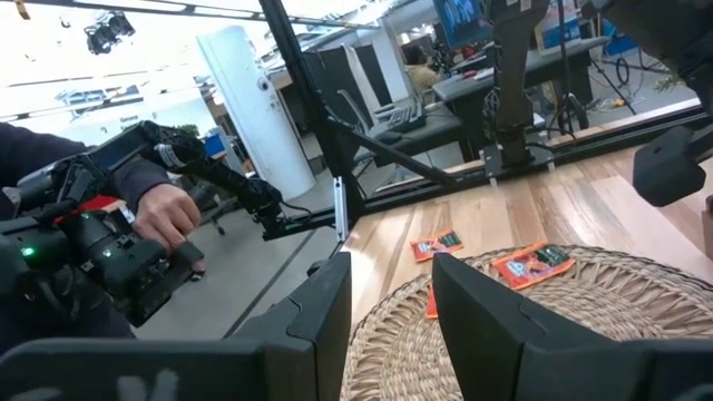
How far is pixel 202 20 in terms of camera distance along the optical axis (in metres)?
4.25

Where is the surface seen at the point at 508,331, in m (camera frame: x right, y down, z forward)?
(0.026, 0.022, 0.063)

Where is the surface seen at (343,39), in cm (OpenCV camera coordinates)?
(-19.0, -219.9, 488.1)

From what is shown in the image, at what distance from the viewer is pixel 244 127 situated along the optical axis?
4.07 metres

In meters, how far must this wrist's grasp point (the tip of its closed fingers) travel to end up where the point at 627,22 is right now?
0.23

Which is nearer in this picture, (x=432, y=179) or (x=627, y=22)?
(x=627, y=22)

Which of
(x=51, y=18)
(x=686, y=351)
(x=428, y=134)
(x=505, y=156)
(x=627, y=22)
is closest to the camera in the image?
(x=686, y=351)

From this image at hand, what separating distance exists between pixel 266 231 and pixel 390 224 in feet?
1.19

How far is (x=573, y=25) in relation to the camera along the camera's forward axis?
978 mm

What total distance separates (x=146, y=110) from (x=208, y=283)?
7.664ft

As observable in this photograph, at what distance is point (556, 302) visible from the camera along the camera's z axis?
0.37 m

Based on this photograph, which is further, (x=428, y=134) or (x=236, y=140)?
(x=236, y=140)

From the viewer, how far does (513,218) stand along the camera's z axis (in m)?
0.56

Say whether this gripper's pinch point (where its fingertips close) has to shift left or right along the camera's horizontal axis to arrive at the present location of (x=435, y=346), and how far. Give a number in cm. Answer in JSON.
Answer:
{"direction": "right", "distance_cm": 6.9}

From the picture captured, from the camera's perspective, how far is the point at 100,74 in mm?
3905

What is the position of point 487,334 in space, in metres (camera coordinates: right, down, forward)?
(0.026, 0.026, 0.071)

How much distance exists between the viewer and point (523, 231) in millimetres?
523

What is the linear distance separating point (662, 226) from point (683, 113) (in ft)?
1.17

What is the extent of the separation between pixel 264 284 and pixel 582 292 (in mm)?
2562

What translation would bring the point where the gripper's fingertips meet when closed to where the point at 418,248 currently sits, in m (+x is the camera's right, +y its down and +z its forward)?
(0.087, 0.056, 0.478)

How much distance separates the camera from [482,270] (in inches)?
18.54

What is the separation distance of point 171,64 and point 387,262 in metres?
4.62

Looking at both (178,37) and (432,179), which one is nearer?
(432,179)

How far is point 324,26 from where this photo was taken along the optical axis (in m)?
4.79

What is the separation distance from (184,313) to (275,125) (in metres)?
2.27

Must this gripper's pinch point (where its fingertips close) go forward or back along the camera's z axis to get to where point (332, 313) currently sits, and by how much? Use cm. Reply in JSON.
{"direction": "back", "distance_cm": 3.7}

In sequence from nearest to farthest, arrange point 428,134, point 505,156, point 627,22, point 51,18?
1. point 627,22
2. point 505,156
3. point 428,134
4. point 51,18
